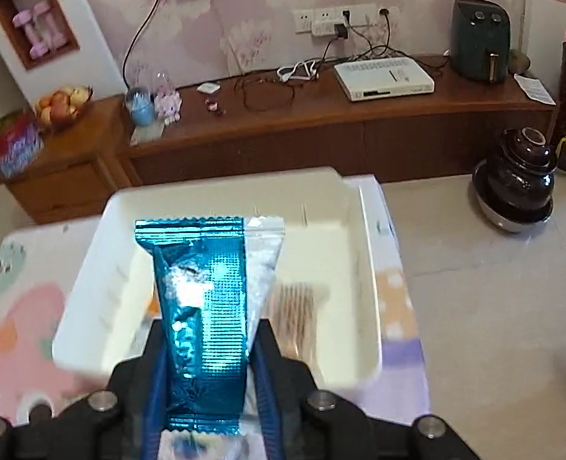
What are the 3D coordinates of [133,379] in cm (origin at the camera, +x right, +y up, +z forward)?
(-3.7, -3.8, 8.2)

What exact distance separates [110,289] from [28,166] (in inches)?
38.71

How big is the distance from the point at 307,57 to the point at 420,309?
1.050 m

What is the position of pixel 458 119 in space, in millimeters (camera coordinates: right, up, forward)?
(652, 389, 1195)

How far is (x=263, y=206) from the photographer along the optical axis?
1.515 feet

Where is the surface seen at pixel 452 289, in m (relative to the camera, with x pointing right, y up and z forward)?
(0.565, -0.188, 1.117)

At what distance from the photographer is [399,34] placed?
133.0 cm

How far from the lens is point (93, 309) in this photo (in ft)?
1.258

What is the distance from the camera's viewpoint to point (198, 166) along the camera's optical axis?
1319 millimetres

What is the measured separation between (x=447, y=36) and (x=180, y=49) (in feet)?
3.737

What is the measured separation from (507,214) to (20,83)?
1.995 m

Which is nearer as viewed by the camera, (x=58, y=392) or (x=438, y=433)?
(x=438, y=433)

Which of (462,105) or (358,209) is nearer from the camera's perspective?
(358,209)

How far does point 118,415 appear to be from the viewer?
0.068 m

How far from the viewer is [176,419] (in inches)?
3.97

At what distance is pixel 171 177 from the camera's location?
1.355 metres

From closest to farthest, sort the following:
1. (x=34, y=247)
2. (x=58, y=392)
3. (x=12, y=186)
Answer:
1. (x=58, y=392)
2. (x=34, y=247)
3. (x=12, y=186)

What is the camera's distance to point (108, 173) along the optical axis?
115.7cm

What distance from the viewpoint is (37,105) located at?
1.150m

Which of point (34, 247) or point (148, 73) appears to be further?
point (148, 73)

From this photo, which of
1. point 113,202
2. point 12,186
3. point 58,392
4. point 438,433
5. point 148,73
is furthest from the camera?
point 148,73

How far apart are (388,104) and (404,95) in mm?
81

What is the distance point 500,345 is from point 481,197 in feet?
1.714
